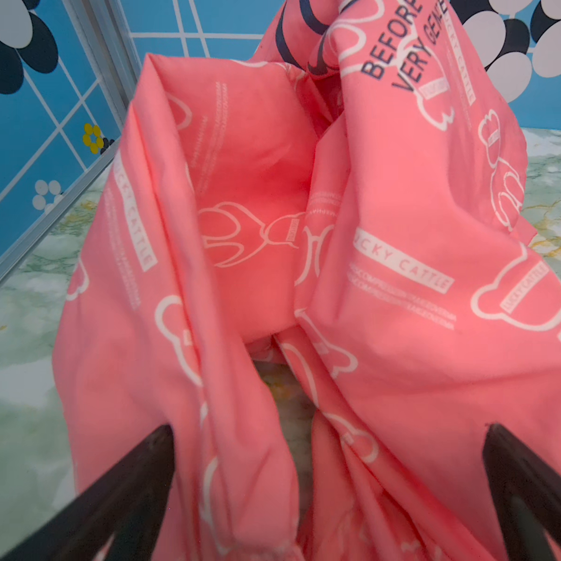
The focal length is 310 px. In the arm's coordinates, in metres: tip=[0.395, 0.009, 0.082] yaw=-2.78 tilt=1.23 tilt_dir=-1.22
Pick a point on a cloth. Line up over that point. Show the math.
Cloth: pixel (310, 228)
Going straight down, the gripper lands at: (317, 485)
Error right in the image ≈ -0.006 m
Error up in the image ≈ 0.076 m
Image right, in the arm's axes = (cos(yaw), sin(yaw)) = (cos(-2.78), sin(-2.78)) = (-0.935, -0.354)
Image up, in the arm's axes = (-sin(yaw), cos(yaw)) = (0.354, -0.935)
Move = error right × image right + error up × image up = -0.006 × (-0.935, -0.354) + 0.076 × (0.354, -0.935) = (0.033, -0.069) m
New position = tip + move = (0.395, 0.009) + (0.033, -0.069) = (0.428, -0.060) m
Distance to move = √(0.033² + (-0.069)²) = 0.076 m
Lined up already (within 0.02 m)? 0.076 ≥ 0.02, so no
